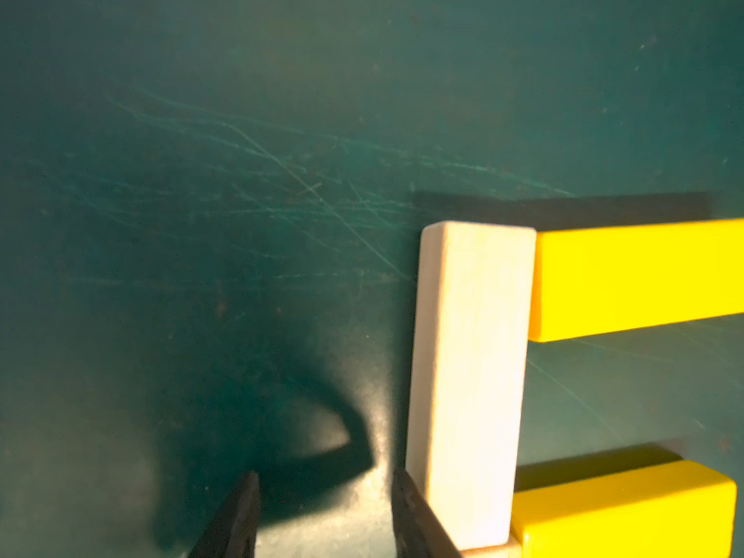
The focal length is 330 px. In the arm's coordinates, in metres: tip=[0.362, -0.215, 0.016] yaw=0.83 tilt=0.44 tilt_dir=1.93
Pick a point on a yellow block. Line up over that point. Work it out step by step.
Yellow block: pixel (615, 279)
Spot straight below the gripper: (327, 461)
Error right in the picture ≈ 0.081 m
Error up in the picture ≈ 0.049 m
Picture right, in the arm's axes = (cos(yaw), sin(yaw)) = (cos(0.83), sin(0.83)) = (0.675, 0.738)
Picture up, in the arm's axes = (-sin(yaw), cos(yaw)) = (-0.738, 0.675)
Move = error right × picture right + error up × picture up = 0.081 × (0.675, 0.738) + 0.049 × (-0.738, 0.675) = (0.019, 0.093) m
Target = tip + move = (0.362, -0.215) + (0.019, 0.093) = (0.381, -0.122) m
Length of the move = √(0.019² + 0.093²) = 0.095 m
Lined up already (within 0.02 m)? 0.095 ≥ 0.02, so no
